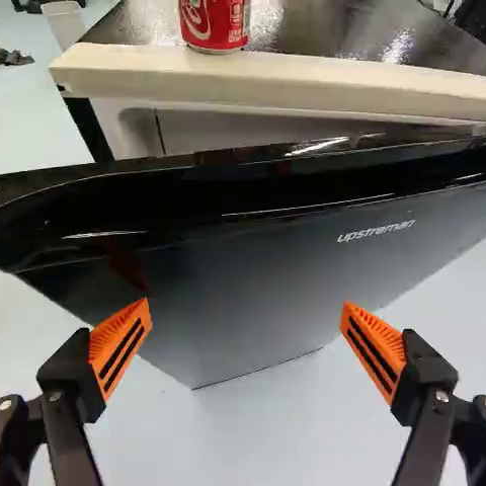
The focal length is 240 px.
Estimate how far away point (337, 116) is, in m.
0.210
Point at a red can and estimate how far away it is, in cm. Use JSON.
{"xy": [214, 24], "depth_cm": 18.5}
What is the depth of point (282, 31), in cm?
25.4
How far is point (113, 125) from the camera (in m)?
0.218
